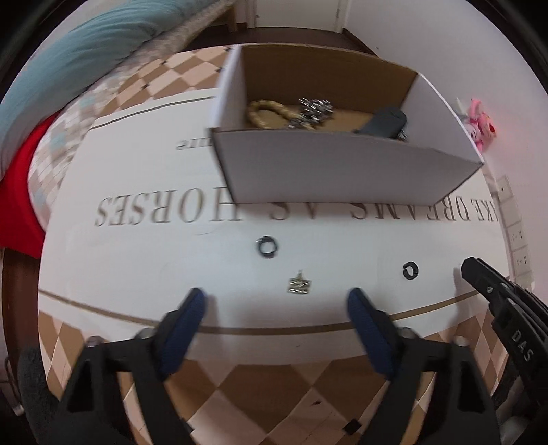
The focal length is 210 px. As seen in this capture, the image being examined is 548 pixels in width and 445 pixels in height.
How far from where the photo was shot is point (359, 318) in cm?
9.2

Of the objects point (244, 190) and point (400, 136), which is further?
point (400, 136)

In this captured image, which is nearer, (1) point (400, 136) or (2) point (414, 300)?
(2) point (414, 300)

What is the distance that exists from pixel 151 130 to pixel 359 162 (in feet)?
0.664

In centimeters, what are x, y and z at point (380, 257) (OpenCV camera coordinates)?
(7.5, 1.8, 13.6)

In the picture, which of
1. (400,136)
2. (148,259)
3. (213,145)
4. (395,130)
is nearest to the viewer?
(213,145)

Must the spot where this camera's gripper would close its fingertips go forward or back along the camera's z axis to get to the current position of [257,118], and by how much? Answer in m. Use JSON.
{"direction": "forward", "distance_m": 0.034}

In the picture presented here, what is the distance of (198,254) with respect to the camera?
5.26 inches

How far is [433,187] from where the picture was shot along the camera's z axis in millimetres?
122

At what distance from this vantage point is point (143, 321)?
0.380 feet

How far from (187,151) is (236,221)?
84 millimetres

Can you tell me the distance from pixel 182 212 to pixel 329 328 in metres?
0.129

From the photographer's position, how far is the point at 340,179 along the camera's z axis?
120 mm

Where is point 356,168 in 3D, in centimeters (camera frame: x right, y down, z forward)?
(4.6, -3.6, 10.9)

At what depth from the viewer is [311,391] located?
0.344 ft

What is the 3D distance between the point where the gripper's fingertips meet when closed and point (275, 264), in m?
0.015

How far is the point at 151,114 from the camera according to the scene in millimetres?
185

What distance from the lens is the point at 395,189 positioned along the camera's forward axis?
12.9cm

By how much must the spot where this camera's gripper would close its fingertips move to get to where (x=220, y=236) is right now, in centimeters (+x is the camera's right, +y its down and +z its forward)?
(-3.7, -3.2, 0.8)

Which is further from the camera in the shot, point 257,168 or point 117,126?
point 117,126

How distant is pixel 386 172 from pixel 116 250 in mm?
200

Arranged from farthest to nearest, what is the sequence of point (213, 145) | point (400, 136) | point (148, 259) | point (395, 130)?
point (400, 136)
point (148, 259)
point (395, 130)
point (213, 145)

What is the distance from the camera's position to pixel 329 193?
0.136 m

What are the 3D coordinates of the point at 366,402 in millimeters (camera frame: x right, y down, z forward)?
(63, 118, 100)

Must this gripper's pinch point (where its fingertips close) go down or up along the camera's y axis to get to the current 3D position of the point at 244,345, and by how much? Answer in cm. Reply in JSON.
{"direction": "down", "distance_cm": 3.5}

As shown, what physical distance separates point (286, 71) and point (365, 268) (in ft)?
0.576

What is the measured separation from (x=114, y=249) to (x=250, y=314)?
0.120 meters
